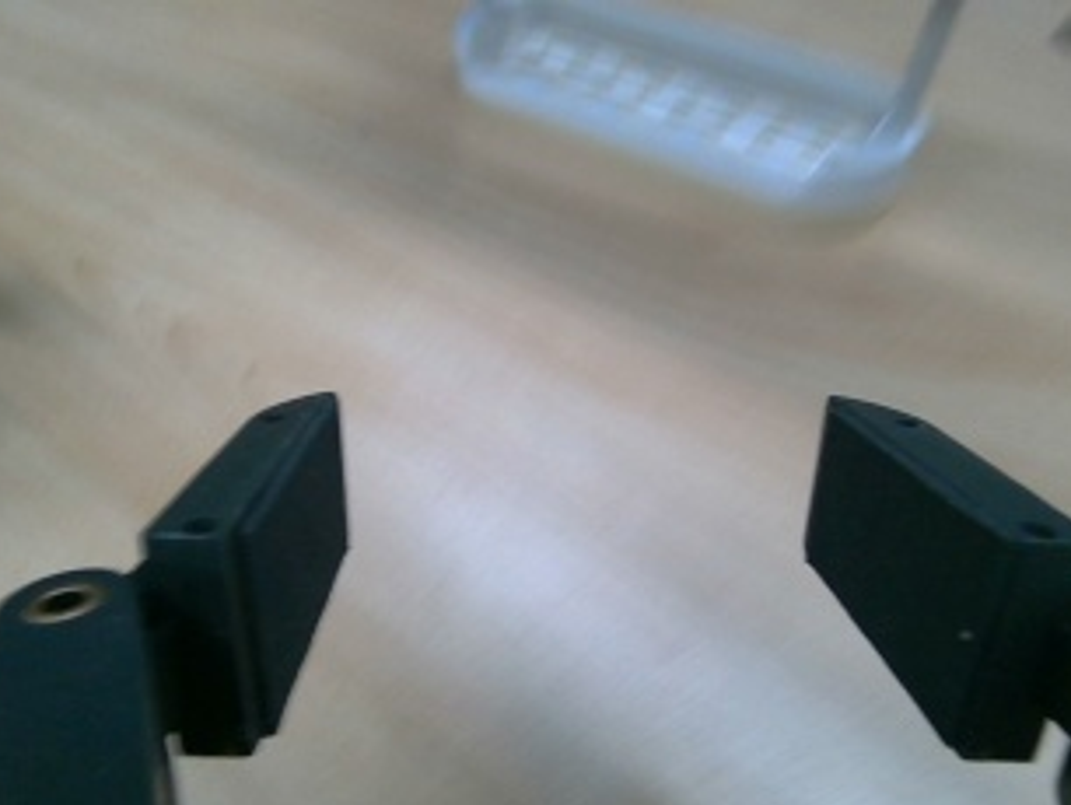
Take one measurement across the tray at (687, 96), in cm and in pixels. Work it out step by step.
Actual size ≈ 14.3 cm
Edge pixels: (502, 108), (922, 108)
Size in the image = 922 - 502 = 420 px
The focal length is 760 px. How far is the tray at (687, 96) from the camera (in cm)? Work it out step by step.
Distance from the camera = focal length · actual size / size in the image = 760 · 14.3 / 420 = 25.9 cm
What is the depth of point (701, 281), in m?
0.211
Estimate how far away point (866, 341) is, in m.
0.196
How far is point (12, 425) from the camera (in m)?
0.173
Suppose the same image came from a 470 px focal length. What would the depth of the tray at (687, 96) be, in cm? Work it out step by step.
Distance from the camera = focal length · actual size / size in the image = 470 · 14.3 / 420 = 16.0 cm
